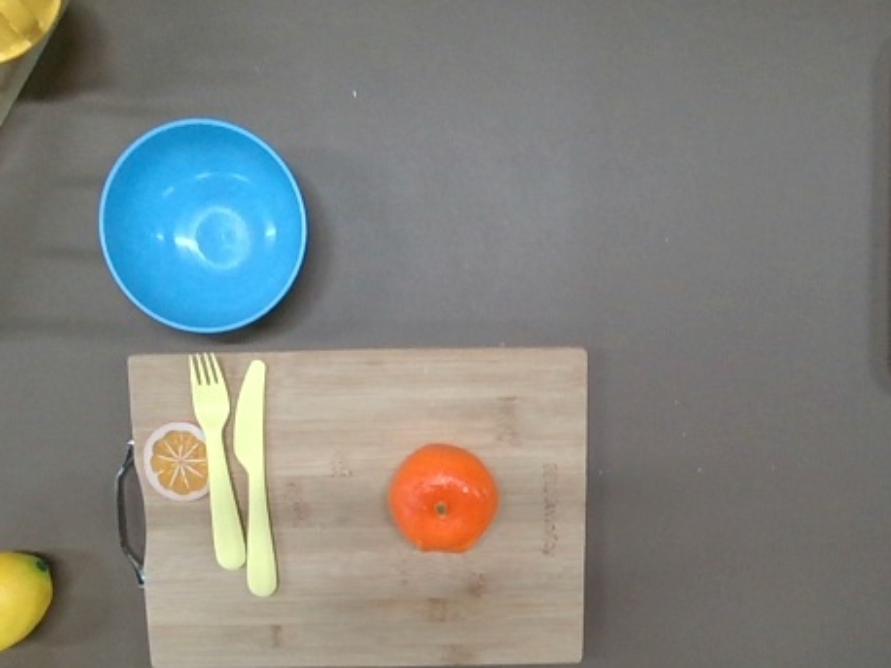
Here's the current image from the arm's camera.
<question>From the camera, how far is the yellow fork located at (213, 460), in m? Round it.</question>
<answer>Maybe 0.54 m.</answer>
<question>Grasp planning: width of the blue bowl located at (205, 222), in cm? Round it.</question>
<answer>That'd be about 13 cm.</answer>
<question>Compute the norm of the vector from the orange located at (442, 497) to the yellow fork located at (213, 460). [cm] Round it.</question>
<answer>I get 17 cm.</answer>
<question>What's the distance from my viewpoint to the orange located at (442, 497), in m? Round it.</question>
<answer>0.49 m.</answer>
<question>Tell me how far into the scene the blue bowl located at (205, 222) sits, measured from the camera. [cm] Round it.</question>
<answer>Estimated at 52 cm.</answer>
